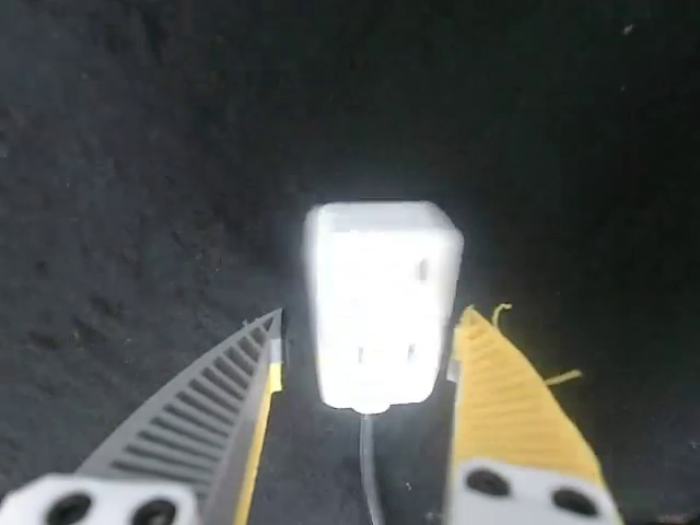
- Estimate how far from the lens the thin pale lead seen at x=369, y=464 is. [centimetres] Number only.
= 16.9
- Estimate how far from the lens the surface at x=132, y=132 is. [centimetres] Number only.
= 12.0
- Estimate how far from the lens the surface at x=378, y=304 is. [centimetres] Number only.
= 11.3
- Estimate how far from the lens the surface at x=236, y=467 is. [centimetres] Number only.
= 8.6
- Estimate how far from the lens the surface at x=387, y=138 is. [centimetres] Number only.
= 12.2
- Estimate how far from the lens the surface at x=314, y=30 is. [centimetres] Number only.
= 11.2
